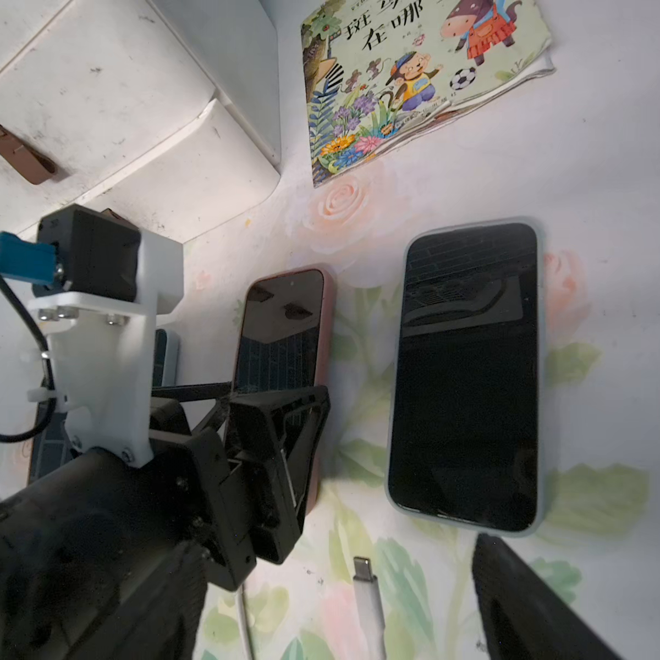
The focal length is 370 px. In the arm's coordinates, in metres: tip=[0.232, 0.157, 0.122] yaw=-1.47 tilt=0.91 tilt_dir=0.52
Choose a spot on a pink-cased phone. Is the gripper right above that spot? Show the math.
Pink-cased phone: pixel (318, 267)
Where the gripper would land: (432, 522)
Error right in the image: about -0.064 m
Error up in the image: about 0.147 m
Image right, in the arm's axes = (cos(yaw), sin(yaw)) = (cos(-1.47), sin(-1.47)) = (0.101, -0.995)
Image up, in the arm's axes = (-sin(yaw), cos(yaw)) = (0.995, 0.101)
Move = error right * image right + error up * image up = -0.064 * (0.101, -0.995) + 0.147 * (0.995, 0.101) = (0.140, 0.079) m
Goal = tip + move = (0.232, 0.157) + (0.140, 0.079) = (0.372, 0.236) m
Length of the move = sqrt(0.140^2 + 0.079^2) = 0.161 m
Lined up (within 0.02 m)? 0.161 >= 0.02, so no
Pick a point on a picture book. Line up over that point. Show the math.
Picture book: pixel (402, 62)
Where the gripper would land: (432, 522)
Error right in the image: about 0.002 m
Error up in the image: about 0.300 m
Image right, in the arm's axes = (cos(yaw), sin(yaw)) = (cos(-1.47), sin(-1.47)) = (0.101, -0.995)
Image up, in the arm's axes = (-sin(yaw), cos(yaw)) = (0.995, 0.101)
Move = error right * image right + error up * image up = 0.002 * (0.101, -0.995) + 0.300 * (0.995, 0.101) = (0.299, 0.028) m
Goal = tip + move = (0.232, 0.157) + (0.299, 0.028) = (0.531, 0.185) m
Length of the move = sqrt(0.299^2 + 0.028^2) = 0.300 m
Already lined up (within 0.02 m)? 0.300 >= 0.02, so no
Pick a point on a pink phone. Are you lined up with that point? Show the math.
Pink phone: pixel (289, 306)
Where the gripper would land: (432, 522)
Error right in the image: about -0.087 m
Error up in the image: about 0.124 m
Image right, in the arm's axes = (cos(yaw), sin(yaw)) = (cos(-1.47), sin(-1.47)) = (0.101, -0.995)
Image up, in the arm's axes = (-sin(yaw), cos(yaw)) = (0.995, 0.101)
Move = error right * image right + error up * image up = -0.087 * (0.101, -0.995) + 0.124 * (0.995, 0.101) = (0.115, 0.099) m
Goal = tip + move = (0.232, 0.157) + (0.115, 0.099) = (0.347, 0.256) m
Length of the move = sqrt(0.115^2 + 0.099^2) = 0.152 m
Lined up (within 0.02 m)? 0.152 >= 0.02, so no
